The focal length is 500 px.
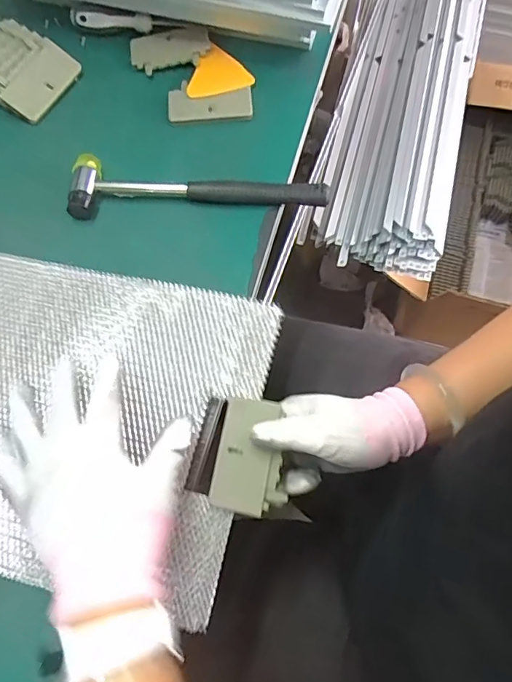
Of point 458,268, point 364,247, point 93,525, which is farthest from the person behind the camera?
point 458,268

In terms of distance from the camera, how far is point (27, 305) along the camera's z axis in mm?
433

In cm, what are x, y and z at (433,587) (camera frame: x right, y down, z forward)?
(10.7, 14.9, 29.7)

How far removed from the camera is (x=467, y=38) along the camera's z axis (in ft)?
2.511

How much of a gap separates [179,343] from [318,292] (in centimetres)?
85.3

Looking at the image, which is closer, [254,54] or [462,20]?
[254,54]

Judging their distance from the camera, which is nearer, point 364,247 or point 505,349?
point 505,349

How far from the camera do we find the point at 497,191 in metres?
1.031

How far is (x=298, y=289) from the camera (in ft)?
4.006

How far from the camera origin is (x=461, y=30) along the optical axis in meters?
0.768

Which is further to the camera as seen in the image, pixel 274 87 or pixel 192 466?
pixel 274 87

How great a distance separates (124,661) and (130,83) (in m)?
0.532

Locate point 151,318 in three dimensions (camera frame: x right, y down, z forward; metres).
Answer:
(-0.088, -0.019, 0.421)

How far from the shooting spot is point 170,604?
1.109ft

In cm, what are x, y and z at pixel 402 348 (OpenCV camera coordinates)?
(17.9, 0.9, 61.1)

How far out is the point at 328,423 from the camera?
372mm

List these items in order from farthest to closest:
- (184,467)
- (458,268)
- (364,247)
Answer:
(458,268) → (364,247) → (184,467)

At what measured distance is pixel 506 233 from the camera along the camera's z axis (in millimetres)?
1029

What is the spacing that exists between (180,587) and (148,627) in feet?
0.269

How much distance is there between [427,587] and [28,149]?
532 mm

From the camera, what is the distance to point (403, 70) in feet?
2.600

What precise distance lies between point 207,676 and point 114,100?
58.9 centimetres

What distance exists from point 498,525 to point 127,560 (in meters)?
0.207
